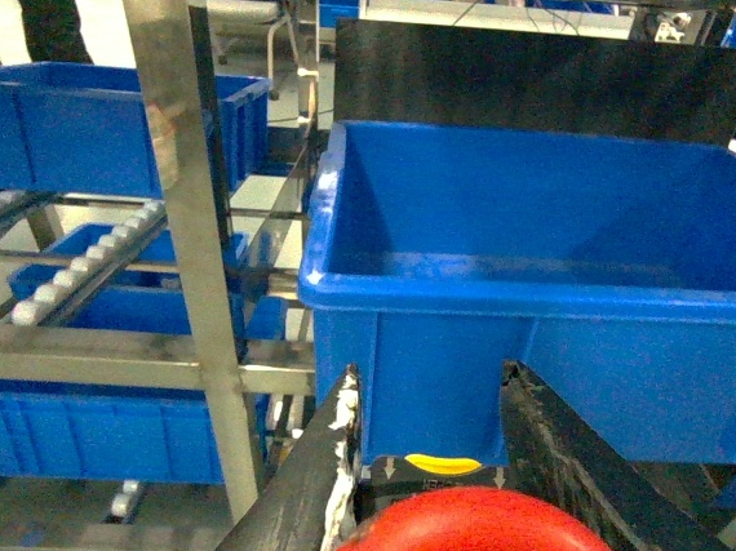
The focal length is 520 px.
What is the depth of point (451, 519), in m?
0.06
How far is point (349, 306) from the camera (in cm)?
28.6
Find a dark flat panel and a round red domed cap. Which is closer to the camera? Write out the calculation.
Dark flat panel: pixel (546, 78), depth: about 57.0 cm
Round red domed cap: pixel (473, 528), depth: about 6.2 cm
Compare the depths: 6.2 < 57.0
Closer: round red domed cap
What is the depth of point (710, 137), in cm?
60.8
